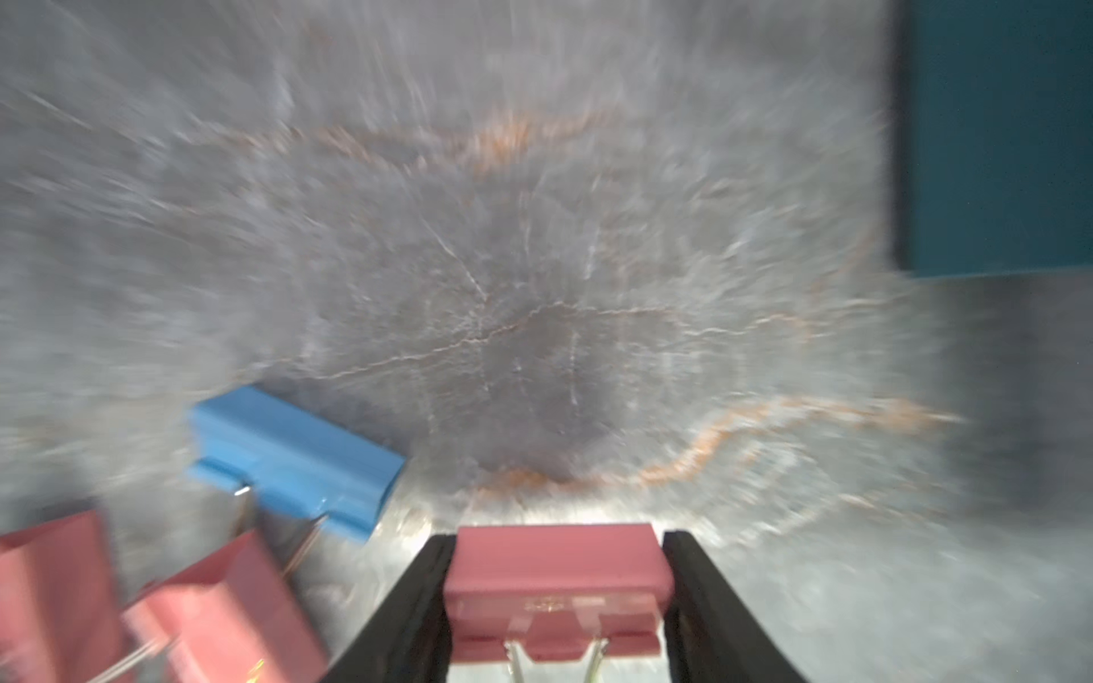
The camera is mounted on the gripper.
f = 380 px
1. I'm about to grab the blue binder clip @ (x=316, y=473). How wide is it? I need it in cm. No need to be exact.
3 centimetres.
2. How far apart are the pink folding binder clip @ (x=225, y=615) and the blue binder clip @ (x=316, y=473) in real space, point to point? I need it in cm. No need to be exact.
4 centimetres.
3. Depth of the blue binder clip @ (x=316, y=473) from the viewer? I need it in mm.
101 millimetres.
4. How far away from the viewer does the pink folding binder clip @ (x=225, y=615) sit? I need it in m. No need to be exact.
0.09 metres.
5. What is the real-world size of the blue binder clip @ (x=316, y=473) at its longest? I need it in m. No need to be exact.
0.05 metres.
